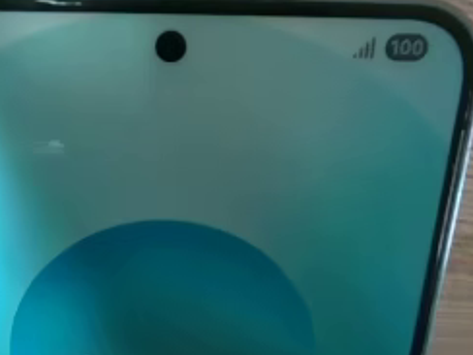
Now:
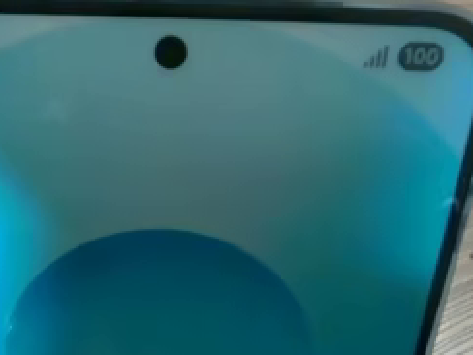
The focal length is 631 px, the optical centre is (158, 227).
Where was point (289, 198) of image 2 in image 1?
moved
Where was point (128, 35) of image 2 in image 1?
moved
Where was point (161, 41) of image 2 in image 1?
moved
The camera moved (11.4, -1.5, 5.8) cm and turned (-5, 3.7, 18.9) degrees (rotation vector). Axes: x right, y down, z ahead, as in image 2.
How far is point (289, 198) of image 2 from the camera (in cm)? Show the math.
In image 1: it moved, so can't triangulate
Depth ≈ 7.5 cm
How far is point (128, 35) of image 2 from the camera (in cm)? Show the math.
In image 1: it moved, so can't triangulate
Depth ≈ 6.9 cm
